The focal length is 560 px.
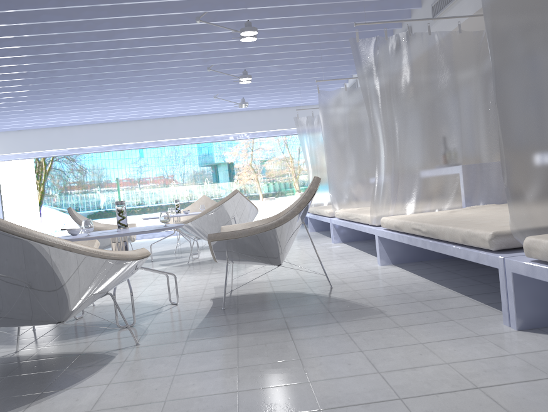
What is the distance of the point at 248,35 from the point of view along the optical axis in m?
5.50

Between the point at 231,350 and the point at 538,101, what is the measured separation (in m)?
1.71

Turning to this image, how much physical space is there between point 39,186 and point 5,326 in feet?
37.9

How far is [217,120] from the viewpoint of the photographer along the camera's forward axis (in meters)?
11.6

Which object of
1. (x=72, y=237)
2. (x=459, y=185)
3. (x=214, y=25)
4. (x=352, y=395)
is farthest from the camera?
(x=214, y=25)

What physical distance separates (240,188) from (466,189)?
921 cm

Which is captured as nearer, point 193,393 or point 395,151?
point 193,393

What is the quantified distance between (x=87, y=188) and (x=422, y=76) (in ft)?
33.9

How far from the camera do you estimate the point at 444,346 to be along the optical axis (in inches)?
85.8

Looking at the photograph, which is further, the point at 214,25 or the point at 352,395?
the point at 214,25

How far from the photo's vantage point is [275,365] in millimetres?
2168

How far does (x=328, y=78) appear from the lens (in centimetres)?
927

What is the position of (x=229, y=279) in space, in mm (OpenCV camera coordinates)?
(-370, 610, 4609)

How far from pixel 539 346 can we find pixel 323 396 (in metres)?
0.88

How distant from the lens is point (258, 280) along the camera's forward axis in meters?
4.40

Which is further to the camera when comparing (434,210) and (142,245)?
(142,245)

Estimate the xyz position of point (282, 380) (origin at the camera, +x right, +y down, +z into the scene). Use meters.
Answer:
(0.03, 0.62, 1.98)

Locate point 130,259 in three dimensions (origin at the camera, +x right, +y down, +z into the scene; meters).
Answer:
(-0.64, 0.24, 2.50)

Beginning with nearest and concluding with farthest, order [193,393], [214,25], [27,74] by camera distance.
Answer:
[193,393], [214,25], [27,74]

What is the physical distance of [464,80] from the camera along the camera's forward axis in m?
4.56

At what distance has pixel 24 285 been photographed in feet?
7.48

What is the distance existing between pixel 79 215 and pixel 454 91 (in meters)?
4.65

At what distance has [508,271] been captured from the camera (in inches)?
90.9
